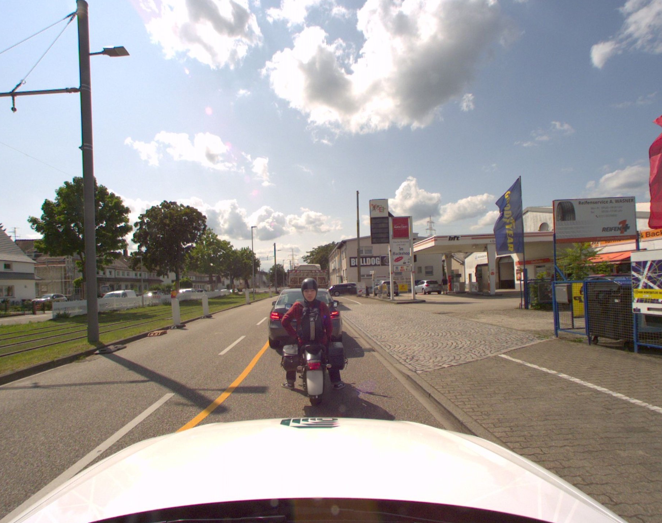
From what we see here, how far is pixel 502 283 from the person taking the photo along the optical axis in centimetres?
4352

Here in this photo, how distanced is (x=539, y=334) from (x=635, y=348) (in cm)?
241

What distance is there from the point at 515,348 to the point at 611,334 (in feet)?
5.56

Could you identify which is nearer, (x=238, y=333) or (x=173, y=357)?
(x=173, y=357)

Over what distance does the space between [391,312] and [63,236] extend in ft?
71.1

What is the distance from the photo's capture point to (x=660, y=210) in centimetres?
986

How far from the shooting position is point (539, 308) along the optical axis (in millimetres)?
16691

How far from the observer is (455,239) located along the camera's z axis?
96.2 feet

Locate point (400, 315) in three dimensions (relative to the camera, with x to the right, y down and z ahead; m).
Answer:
(2.93, 2.34, 15.44)

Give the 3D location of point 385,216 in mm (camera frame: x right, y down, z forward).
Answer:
(3791, -3160, 26103)

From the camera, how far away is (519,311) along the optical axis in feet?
51.5

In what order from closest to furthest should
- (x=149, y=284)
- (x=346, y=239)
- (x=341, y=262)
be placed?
(x=346, y=239) < (x=341, y=262) < (x=149, y=284)

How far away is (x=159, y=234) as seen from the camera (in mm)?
38539

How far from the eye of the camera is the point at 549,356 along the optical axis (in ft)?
21.5

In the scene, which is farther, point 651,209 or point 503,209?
point 503,209

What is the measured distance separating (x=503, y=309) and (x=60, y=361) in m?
16.5

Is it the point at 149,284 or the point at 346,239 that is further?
the point at 149,284

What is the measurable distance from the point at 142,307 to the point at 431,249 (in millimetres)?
26738

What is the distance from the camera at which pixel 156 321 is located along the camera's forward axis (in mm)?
16856

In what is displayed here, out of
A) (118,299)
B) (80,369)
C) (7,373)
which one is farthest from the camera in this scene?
(118,299)

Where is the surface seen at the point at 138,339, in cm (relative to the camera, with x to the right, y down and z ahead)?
(-636, 253, 1092)

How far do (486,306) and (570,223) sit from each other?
1097 cm

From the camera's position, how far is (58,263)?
1785 inches
